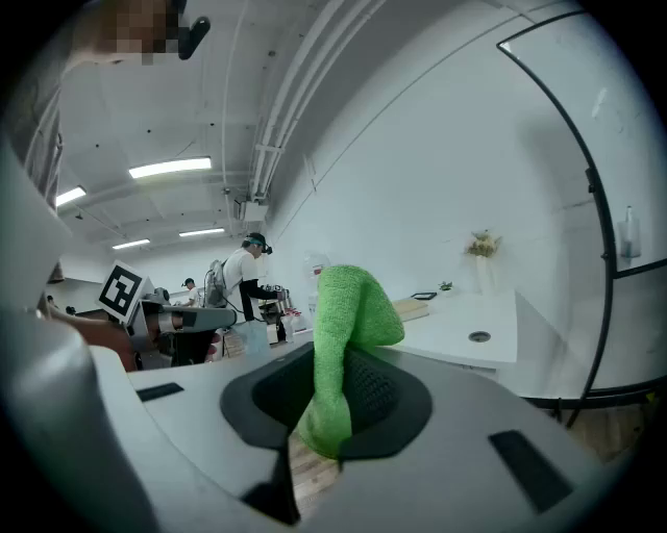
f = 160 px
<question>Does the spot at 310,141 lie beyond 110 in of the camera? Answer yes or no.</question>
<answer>No</answer>
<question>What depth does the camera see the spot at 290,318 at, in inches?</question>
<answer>Roughly 105.0 in</answer>
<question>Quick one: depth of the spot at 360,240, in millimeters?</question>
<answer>Roughly 1439 mm</answer>
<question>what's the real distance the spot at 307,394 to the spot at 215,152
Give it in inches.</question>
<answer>Roughly 148.9 in</answer>
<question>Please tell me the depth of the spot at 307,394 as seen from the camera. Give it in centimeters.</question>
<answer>Roughly 8.5 cm</answer>
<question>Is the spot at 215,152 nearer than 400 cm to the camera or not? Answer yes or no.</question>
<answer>Yes</answer>
